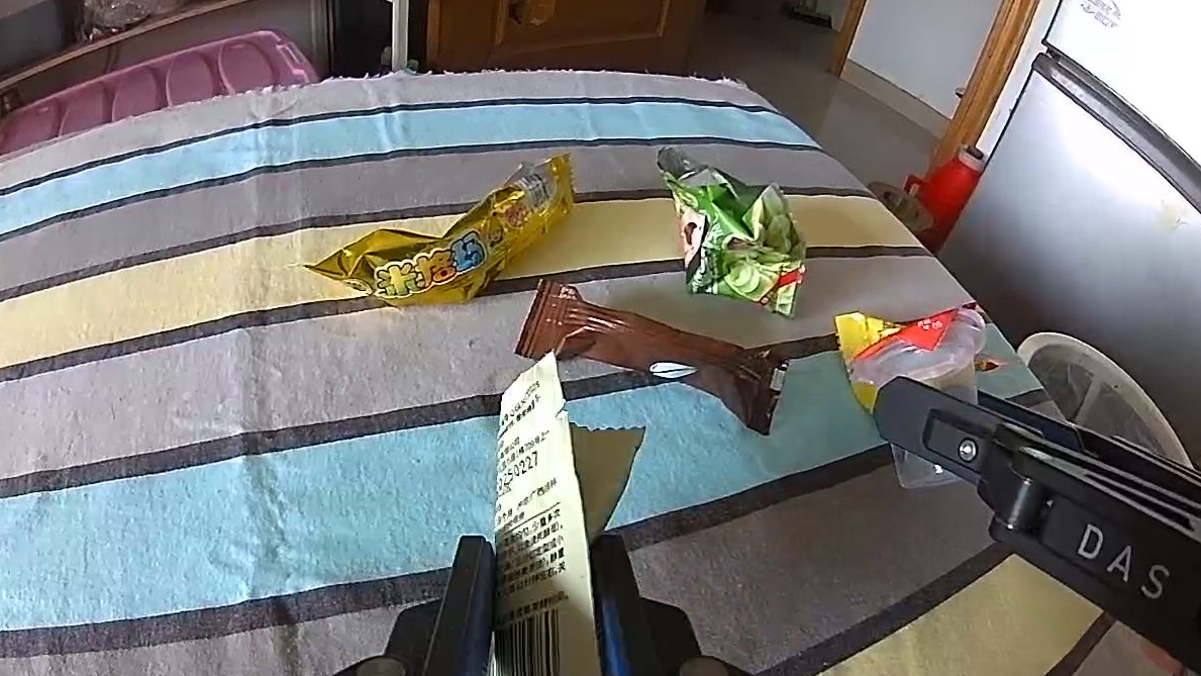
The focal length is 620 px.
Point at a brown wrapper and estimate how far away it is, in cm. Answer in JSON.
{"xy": [655, 359], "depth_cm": 19.2}
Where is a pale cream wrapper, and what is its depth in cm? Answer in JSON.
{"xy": [538, 525], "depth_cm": 11.3}
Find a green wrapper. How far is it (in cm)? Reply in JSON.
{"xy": [740, 243], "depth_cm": 19.3}
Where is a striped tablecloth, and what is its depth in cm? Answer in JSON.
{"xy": [99, 414], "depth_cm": 16.3}
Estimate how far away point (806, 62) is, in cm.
218.1
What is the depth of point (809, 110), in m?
1.77
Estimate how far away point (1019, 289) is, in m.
0.62
